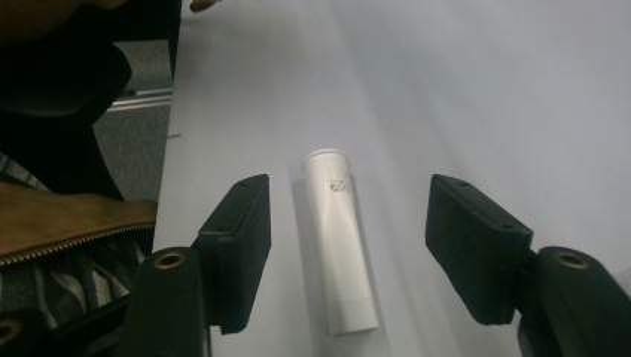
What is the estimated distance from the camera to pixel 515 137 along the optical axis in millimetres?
212

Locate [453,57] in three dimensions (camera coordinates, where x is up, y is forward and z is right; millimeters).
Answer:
(97, 258, 110)

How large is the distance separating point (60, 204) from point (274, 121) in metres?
0.17

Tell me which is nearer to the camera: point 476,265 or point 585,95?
point 476,265

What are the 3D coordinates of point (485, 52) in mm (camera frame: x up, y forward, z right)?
(102, 261, 138)

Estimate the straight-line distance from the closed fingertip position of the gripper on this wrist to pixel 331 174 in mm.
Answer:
54

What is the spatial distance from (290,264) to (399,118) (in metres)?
0.12

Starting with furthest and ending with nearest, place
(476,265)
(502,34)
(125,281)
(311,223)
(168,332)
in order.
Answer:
(502,34), (125,281), (311,223), (476,265), (168,332)

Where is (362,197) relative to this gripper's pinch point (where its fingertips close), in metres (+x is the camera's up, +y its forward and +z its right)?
(-0.004, 0.075, 0.018)

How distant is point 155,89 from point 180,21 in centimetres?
106.1

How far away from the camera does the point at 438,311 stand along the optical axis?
15.3 cm

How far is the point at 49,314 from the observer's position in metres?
0.18

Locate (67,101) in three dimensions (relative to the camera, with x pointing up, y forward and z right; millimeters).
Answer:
(54, 227, -175)

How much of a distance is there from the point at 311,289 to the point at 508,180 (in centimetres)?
13.4

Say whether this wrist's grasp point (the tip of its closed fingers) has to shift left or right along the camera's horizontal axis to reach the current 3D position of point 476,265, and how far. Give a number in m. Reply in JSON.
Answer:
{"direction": "right", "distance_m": 0.028}

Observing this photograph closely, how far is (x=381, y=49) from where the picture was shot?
26.1 cm

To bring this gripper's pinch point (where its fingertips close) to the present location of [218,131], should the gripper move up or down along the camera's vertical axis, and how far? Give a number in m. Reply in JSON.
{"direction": "up", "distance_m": 0.037}

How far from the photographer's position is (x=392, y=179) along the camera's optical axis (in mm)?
194

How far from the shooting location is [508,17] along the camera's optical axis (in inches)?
11.35

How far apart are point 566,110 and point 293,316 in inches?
9.07

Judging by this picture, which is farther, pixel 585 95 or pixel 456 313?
pixel 585 95

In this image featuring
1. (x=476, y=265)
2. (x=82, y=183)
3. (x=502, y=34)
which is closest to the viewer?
(x=476, y=265)

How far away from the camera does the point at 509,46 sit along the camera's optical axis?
0.27 meters

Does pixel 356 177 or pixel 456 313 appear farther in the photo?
pixel 356 177

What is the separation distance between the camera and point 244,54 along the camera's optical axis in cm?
25.7

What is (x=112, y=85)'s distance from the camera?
0.793ft

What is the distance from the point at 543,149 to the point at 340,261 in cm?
16.0
